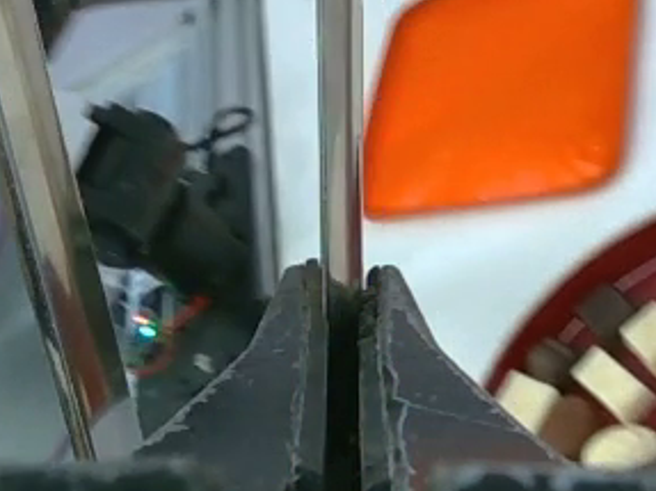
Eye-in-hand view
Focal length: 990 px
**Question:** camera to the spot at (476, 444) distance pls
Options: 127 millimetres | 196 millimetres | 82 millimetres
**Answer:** 82 millimetres

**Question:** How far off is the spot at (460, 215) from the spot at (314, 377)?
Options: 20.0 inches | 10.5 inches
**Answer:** 20.0 inches

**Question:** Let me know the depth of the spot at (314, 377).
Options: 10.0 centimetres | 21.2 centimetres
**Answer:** 10.0 centimetres

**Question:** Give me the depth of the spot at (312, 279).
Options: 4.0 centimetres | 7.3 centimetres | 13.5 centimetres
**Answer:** 13.5 centimetres

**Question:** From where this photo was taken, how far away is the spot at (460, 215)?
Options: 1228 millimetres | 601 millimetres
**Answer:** 601 millimetres

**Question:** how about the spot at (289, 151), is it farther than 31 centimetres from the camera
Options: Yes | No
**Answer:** Yes

